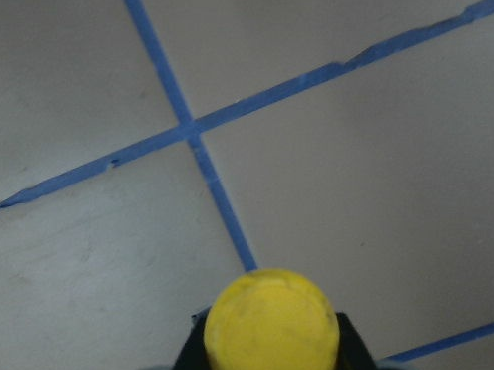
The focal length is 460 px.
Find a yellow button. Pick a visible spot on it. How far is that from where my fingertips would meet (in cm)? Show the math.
Where the fingertips would meet: pixel (268, 341), depth ≈ 16.0 cm
Yellow button: pixel (270, 333), depth ≈ 12.9 cm
Ahead = object depth - fingertip depth = 12.9 - 16.0 = -3.1 cm
Right of the fingertips ≈ -0.2 cm
Down from the fingertips ≈ -1.3 cm
Straight-line distance = √(ahead² + right² + down²) = √((-3.1)² + (-0.2)² + (-1.3)²) = 3.4 cm
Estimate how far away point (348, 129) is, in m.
0.312
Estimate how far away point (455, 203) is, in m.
0.330
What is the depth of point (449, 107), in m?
0.307
